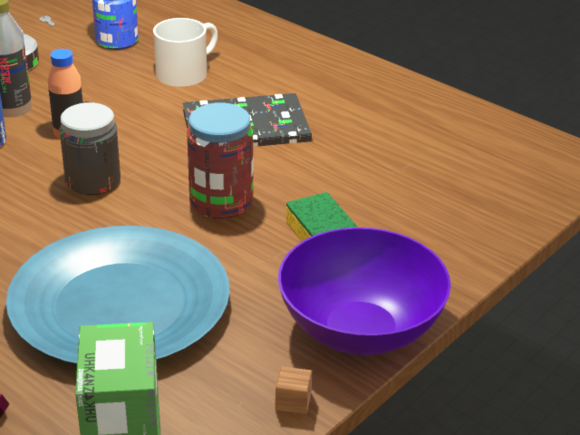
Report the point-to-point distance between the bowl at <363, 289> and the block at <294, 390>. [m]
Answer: 0.22 m
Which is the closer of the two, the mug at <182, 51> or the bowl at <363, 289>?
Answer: The bowl
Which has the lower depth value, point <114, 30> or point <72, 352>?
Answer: Point <72, 352>
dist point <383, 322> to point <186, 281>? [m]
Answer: 0.25 m
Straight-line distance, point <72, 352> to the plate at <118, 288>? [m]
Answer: 0.13 m
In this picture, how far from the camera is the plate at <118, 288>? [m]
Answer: 1.47 m
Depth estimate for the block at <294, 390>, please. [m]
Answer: 1.29 m
